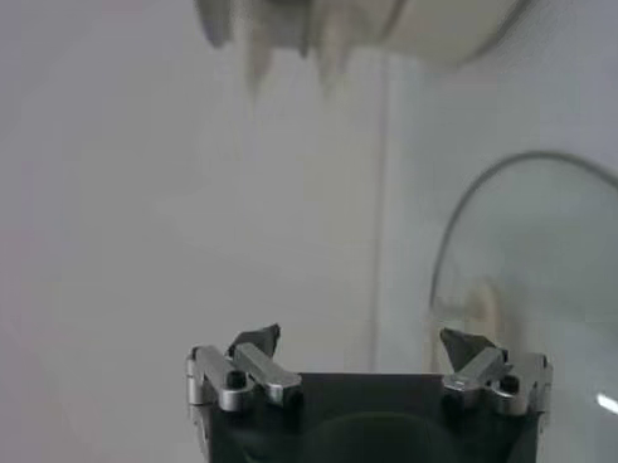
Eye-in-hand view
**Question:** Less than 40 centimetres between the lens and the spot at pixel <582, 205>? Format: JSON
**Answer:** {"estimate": true}

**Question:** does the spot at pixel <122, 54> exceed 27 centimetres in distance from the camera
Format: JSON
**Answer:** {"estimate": true}

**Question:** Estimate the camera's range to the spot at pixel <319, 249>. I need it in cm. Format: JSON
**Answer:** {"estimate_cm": 62.0}

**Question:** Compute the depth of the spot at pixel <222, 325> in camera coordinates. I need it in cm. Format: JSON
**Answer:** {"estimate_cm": 62.3}

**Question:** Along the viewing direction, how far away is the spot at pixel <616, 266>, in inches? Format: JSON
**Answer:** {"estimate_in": 7.8}

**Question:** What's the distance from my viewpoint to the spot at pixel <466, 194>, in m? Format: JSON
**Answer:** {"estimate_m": 0.352}

